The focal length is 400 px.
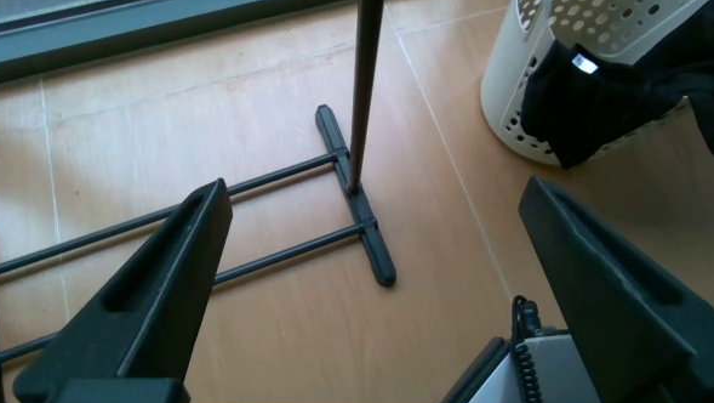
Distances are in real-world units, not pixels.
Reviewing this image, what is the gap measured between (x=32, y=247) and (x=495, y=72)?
100.5 centimetres

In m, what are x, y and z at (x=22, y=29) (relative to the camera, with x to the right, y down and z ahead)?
(-0.759, -0.389, 0.885)

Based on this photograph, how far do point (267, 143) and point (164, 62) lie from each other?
33.3 centimetres

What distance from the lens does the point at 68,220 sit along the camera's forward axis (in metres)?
0.80

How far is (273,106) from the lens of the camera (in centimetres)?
90.5

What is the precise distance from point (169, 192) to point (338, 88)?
442 mm

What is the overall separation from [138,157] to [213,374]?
19.13 inches

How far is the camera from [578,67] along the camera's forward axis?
57.2 cm

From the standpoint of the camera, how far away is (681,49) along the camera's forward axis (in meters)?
0.64

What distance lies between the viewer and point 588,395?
499 millimetres

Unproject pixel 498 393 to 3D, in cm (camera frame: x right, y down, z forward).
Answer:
(18.4, 24.9, 51.0)

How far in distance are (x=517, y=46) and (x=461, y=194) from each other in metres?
0.30

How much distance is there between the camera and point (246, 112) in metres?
0.90

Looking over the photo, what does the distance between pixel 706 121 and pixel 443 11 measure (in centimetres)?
64.8

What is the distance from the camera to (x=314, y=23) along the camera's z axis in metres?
0.98

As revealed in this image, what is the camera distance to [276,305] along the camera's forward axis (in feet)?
2.51

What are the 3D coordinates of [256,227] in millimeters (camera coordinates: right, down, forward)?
(-207, 54, 815)

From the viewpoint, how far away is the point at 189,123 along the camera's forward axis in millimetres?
884
